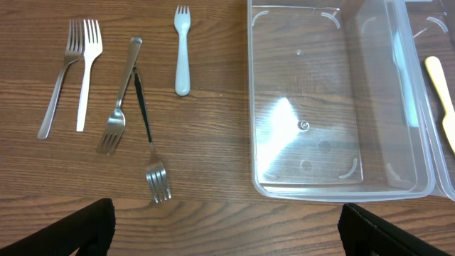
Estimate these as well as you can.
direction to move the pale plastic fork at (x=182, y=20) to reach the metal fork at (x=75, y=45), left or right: left
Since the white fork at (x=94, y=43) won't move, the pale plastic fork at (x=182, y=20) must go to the left in the image to meet it.
